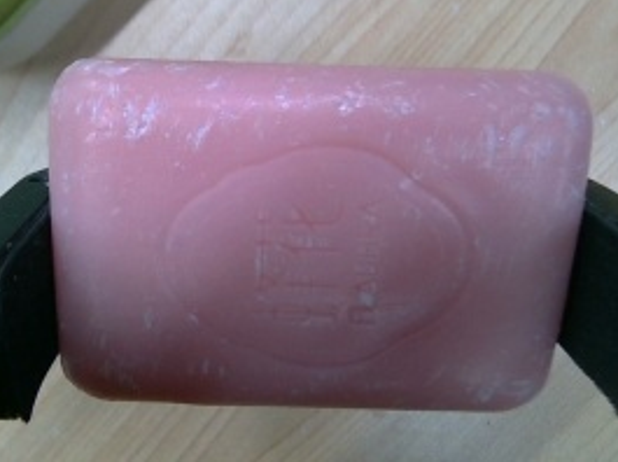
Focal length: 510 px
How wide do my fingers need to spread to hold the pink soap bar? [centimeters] 4.9 cm
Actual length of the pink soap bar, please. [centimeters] 7.5 cm
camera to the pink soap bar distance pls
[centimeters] 6.8 cm
